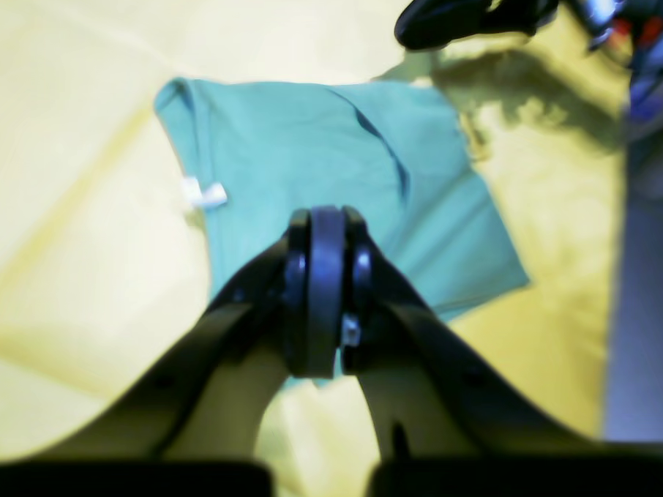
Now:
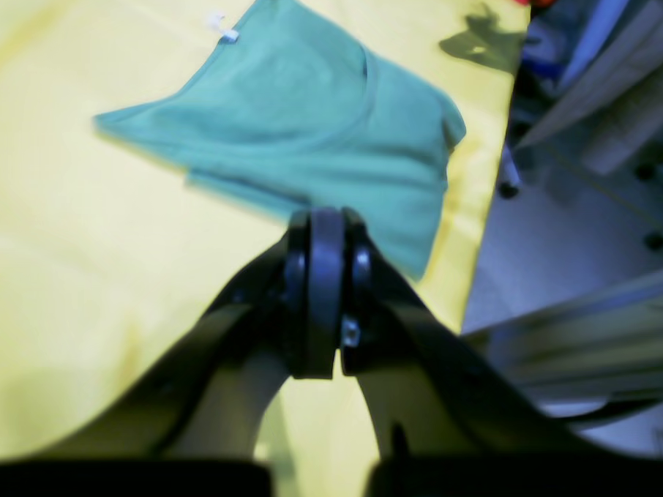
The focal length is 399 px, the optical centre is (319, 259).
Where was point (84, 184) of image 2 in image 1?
hidden
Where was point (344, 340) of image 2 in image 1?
on the gripper
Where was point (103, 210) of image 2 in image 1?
hidden
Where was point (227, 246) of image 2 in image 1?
[348, 406]
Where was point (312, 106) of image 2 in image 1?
[417, 210]
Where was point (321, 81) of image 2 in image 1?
[422, 176]
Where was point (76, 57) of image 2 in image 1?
[163, 183]
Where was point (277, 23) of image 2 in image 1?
[368, 110]
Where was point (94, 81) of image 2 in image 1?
[186, 212]
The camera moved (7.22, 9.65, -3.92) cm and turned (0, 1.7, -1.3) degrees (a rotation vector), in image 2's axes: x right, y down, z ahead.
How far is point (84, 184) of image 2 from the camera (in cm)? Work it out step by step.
Match in image 1: hidden, so can't triangulate
Estimated depth ≈ 25.7 cm
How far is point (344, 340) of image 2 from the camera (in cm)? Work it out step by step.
Match in image 1: it moves with the camera, so can't triangulate
Estimated depth ≈ 10.1 cm
